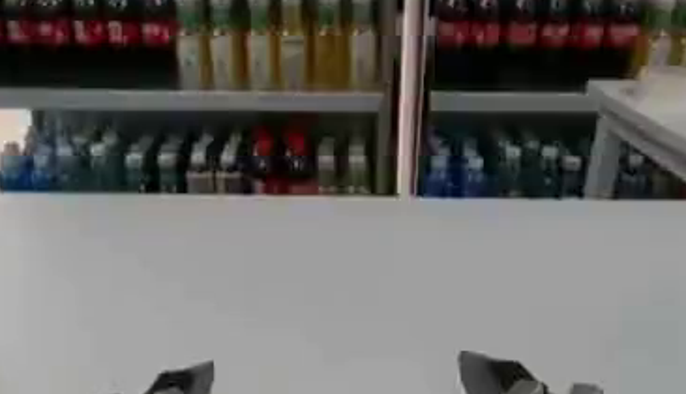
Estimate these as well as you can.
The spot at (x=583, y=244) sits 0.54 m from the camera.
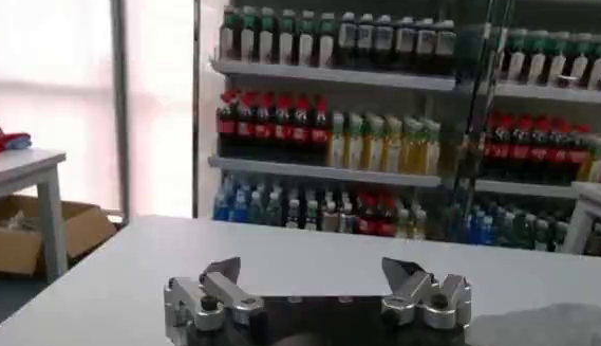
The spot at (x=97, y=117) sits 1.96 m from the camera.
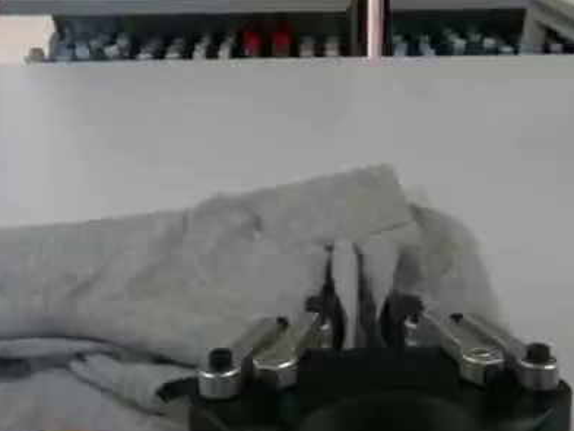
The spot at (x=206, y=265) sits 0.27 m from the camera.
